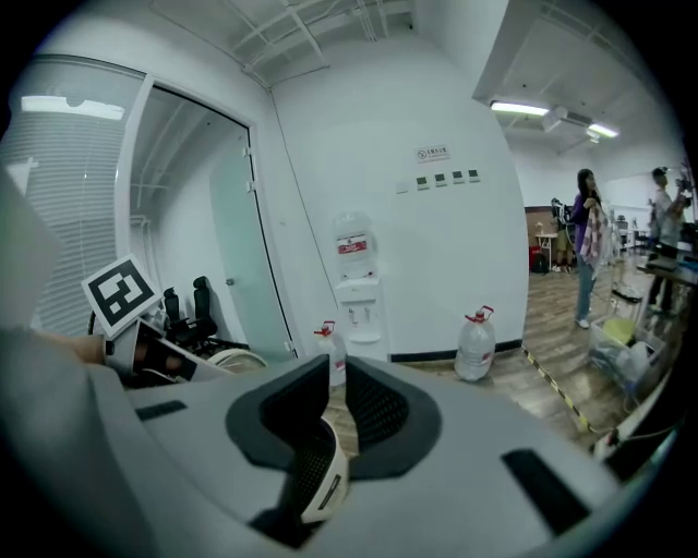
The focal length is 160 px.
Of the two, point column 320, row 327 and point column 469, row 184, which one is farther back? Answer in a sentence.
Between point column 469, row 184 and point column 320, row 327, the one that lies farther from the camera is point column 320, row 327.
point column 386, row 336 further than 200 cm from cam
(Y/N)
N
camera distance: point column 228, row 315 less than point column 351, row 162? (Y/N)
N
